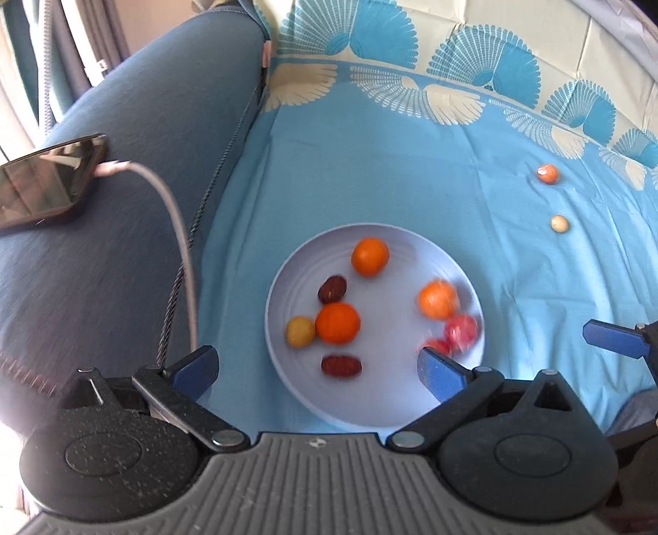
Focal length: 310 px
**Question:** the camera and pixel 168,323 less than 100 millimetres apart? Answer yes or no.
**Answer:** No

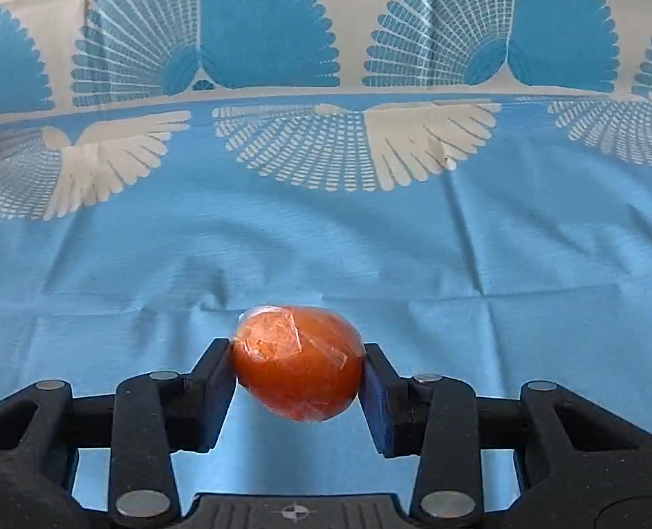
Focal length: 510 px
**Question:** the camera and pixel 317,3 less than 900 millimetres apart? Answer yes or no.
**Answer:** Yes

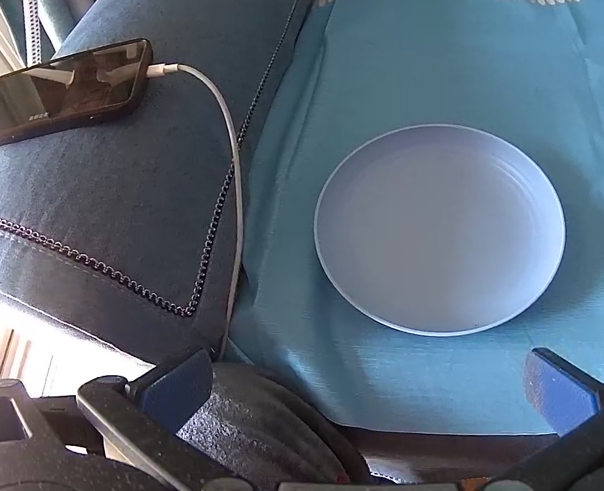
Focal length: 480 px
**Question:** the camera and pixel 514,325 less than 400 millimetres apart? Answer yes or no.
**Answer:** Yes

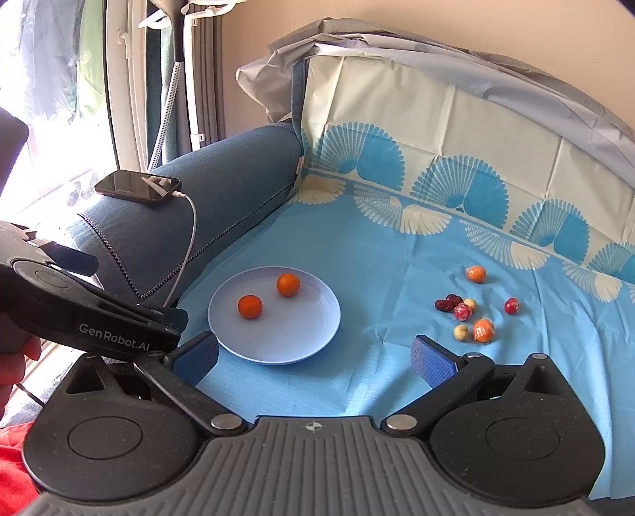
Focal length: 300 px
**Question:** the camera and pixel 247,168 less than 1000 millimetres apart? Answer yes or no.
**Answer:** Yes

